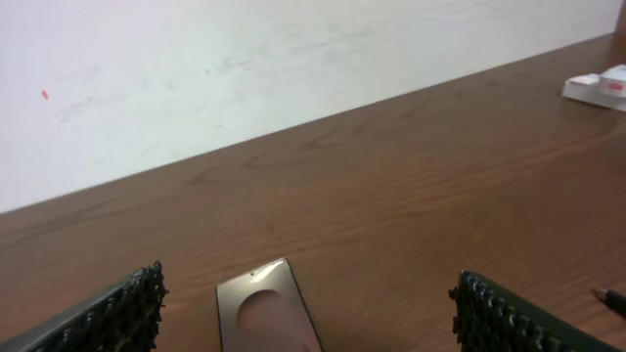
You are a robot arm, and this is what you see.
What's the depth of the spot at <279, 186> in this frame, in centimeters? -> 46.1 centimeters
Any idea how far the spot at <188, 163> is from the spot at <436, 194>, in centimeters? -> 42.4 centimeters
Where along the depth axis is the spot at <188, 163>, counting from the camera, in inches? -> 22.6 inches
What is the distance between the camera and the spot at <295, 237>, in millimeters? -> 364 millimeters
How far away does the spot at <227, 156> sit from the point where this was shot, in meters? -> 0.571 meters
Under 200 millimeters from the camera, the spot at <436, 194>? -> no
